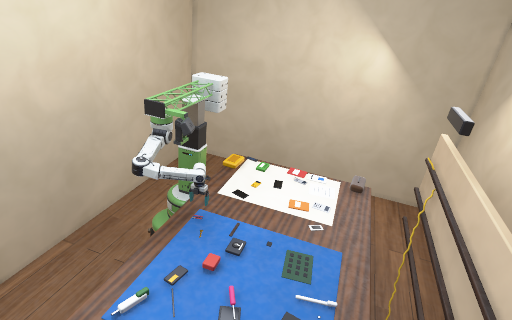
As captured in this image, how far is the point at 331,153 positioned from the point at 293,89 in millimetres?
933

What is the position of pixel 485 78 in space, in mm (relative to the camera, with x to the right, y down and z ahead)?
(2287, -812, 3107)

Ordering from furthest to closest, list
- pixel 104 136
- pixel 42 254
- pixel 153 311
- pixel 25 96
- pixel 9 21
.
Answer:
pixel 104 136
pixel 42 254
pixel 25 96
pixel 9 21
pixel 153 311

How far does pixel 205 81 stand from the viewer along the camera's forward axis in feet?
8.13

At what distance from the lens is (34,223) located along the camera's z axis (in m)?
2.41

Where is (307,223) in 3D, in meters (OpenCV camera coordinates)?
(0.351, 0.433, 2.127)

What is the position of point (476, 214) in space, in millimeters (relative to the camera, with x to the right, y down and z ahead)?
(1058, 262, 1496)

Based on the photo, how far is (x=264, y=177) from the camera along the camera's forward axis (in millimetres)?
2622

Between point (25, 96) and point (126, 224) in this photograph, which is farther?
point (126, 224)

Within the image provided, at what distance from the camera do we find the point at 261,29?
11.871 ft

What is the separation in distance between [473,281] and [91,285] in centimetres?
242.1

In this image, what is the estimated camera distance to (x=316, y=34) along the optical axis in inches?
135.80

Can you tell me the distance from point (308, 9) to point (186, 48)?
5.033 feet

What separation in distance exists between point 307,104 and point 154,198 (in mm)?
2088

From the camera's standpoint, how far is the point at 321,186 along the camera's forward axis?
259.0cm

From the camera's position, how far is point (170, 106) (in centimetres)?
384.1

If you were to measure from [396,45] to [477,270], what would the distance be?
8.419 feet

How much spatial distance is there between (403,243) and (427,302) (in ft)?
2.37

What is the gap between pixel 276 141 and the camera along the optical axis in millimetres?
4117

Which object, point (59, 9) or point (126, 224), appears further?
point (126, 224)

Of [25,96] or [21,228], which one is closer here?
[25,96]

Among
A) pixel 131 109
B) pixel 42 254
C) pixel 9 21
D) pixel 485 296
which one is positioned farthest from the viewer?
pixel 131 109

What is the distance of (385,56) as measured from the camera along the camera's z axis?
3.32 metres
